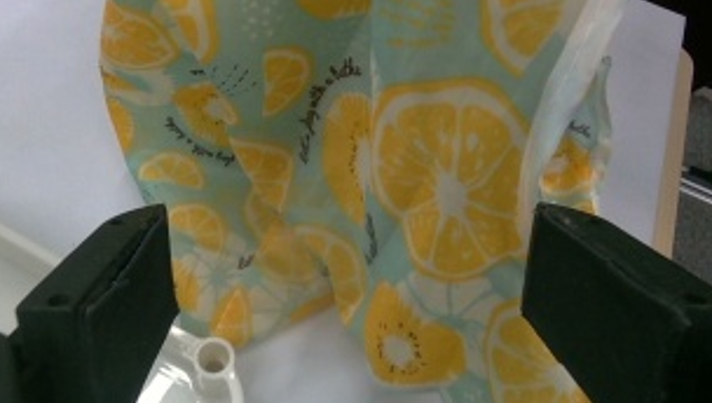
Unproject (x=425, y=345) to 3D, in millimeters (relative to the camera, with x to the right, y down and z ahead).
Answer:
(21, 45, 162)

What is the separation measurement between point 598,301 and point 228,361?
15.3 centimetres

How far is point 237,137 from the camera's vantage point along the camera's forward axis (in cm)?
18.8

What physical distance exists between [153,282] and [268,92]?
0.343 ft

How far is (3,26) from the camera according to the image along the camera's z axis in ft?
0.997

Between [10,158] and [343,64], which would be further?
[10,158]

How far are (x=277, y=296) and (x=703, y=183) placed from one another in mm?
1372

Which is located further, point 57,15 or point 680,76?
point 680,76

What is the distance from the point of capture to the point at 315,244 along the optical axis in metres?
0.203

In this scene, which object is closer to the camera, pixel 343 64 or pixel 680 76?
pixel 343 64

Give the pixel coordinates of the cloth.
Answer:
[413, 158]

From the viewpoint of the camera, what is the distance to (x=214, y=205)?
0.782ft

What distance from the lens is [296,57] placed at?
167 mm

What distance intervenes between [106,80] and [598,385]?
208 mm

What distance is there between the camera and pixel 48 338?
61 millimetres

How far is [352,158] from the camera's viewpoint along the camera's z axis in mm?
180

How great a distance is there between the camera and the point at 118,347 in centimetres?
7.1

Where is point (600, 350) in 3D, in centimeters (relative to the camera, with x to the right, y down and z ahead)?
(3.7, 2.3, 8.2)
